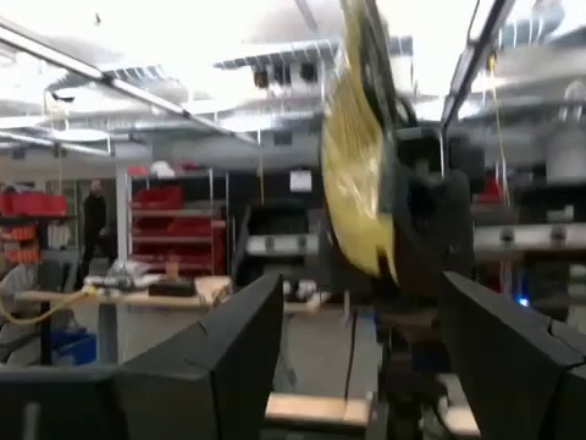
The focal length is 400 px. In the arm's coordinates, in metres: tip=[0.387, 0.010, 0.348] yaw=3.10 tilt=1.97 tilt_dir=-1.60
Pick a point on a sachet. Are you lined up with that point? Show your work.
Sachet: pixel (353, 159)
Spot straight below the gripper: (363, 292)
Gap right in the picture ≈ -0.002 m
Gap up in the picture ≈ 0.020 m
Picture right, in the arm's axes = (cos(yaw), sin(yaw)) = (cos(3.10), sin(3.10)) = (-0.999, 0.042)
Picture up, in the arm's axes = (-sin(yaw), cos(yaw)) = (-0.042, -0.999)
Move = gap right × picture right + gap up × picture up = -0.002 × (-0.999, 0.042) + 0.020 × (-0.042, -0.999) = (0.001, -0.020) m
Goal = tip + move = (0.387, 0.010) + (0.001, -0.020) = (0.388, -0.010) m
Length of the move = √(0.001² + (-0.020)²) = 0.02002 m
Lined up (within 0.02 m)? 0.02002 ≥ 0.02, so no
